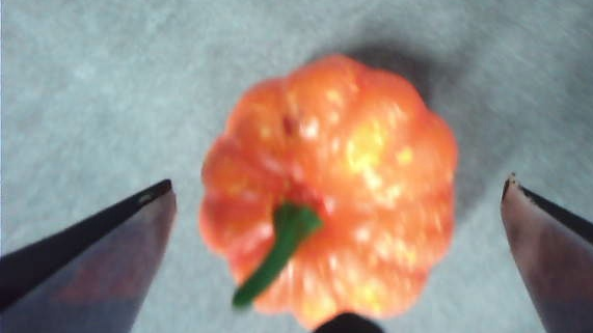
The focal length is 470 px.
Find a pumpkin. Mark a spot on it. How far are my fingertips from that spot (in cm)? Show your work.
Where the fingertips would meet: pixel (340, 192), depth ≈ 13.4 cm
Pumpkin: pixel (330, 187), depth ≈ 13.2 cm
Forward = object depth - fingertip depth = 13.2 - 13.4 = -0.2 cm
Right of the fingertips ≈ -0.3 cm
Down from the fingertips ≈ -0.2 cm
Total distance = √(forward² + right² + down²) = √((-0.2)² + (-0.3)² + (-0.2)²) = 0.4 cm
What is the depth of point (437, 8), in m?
0.173
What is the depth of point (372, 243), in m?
0.130
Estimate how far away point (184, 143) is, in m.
0.189
